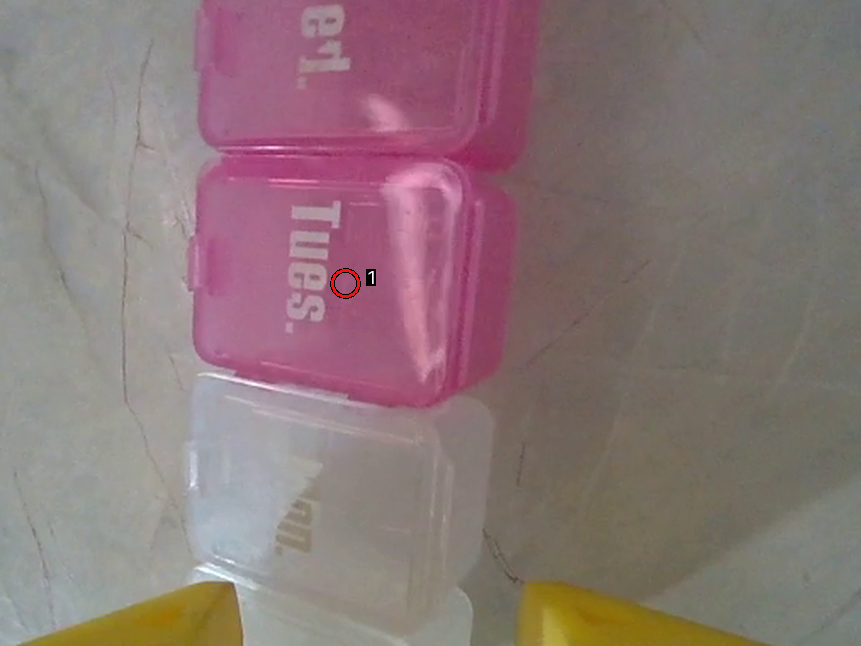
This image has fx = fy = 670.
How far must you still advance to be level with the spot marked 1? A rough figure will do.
9 millimetres
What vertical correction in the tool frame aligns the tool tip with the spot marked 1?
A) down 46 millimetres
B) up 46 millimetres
B
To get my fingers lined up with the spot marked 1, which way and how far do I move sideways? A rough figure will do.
left 4 millimetres
